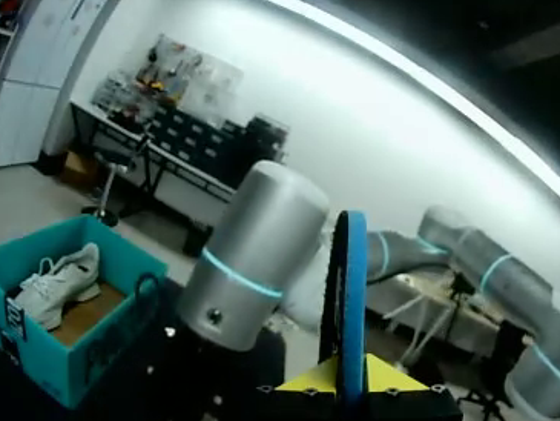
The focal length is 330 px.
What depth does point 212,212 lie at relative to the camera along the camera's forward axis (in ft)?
10.91

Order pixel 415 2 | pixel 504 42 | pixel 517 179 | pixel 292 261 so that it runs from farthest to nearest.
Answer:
pixel 517 179, pixel 415 2, pixel 504 42, pixel 292 261

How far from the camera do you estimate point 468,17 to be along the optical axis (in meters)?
2.32

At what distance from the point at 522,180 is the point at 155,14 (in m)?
4.66

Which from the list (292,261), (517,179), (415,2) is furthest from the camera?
(517,179)

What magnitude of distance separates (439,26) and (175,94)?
2.69 meters

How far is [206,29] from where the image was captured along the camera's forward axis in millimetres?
3055

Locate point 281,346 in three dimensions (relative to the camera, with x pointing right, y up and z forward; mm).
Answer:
(-8, -416, 944)

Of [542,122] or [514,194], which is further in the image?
[514,194]

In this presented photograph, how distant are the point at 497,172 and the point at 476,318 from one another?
162.1 cm

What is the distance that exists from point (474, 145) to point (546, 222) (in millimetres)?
1426

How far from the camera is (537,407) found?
278 millimetres

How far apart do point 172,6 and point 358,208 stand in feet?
10.22

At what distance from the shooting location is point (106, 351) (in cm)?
51.8

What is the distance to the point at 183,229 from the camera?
3344 millimetres

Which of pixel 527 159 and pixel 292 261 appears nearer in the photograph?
pixel 292 261

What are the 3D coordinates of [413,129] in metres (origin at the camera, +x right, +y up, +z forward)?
(1.299, 0.830, 2.976)

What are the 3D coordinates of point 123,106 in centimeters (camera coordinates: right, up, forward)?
(-172.2, 109.8, 306.9)

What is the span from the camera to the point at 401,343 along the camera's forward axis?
3091mm

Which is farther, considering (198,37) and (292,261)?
(198,37)

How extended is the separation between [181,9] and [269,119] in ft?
5.81

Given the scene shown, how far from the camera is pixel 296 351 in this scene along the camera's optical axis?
7.576 feet

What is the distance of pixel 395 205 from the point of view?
3078 mm
